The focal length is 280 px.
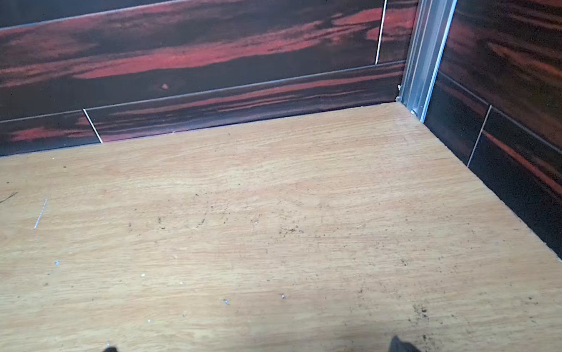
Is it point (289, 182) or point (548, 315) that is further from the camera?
point (289, 182)

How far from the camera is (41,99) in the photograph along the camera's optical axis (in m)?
0.411

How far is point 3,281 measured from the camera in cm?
22.2

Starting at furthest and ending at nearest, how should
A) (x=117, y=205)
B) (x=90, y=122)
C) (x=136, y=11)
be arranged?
(x=90, y=122) → (x=136, y=11) → (x=117, y=205)

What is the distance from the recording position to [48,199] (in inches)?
12.25

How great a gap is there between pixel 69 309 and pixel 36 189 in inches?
8.30

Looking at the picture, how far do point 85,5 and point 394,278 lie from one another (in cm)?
46.6

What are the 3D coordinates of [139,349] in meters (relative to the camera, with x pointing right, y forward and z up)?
(-0.098, 0.177, -0.113)

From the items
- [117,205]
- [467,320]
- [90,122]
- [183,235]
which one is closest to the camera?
[467,320]

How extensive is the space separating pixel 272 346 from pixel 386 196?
0.591 ft

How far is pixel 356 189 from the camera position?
0.991 ft

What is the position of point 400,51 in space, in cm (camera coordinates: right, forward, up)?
(17.4, 45.2, 16.8)

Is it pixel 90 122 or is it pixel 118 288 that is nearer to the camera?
pixel 118 288

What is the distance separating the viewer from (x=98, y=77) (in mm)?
407

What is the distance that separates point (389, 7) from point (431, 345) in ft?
1.300

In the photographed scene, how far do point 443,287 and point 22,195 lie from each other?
46.1cm

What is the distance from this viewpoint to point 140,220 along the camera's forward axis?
27.8 cm

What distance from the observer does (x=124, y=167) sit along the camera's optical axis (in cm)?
35.8

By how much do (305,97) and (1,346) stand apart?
1.462 feet

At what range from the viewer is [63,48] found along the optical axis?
14.99 inches

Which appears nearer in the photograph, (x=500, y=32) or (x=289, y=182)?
(x=289, y=182)

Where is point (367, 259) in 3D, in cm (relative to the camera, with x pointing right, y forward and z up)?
(6.9, 23.2, -6.4)

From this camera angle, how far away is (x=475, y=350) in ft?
0.584
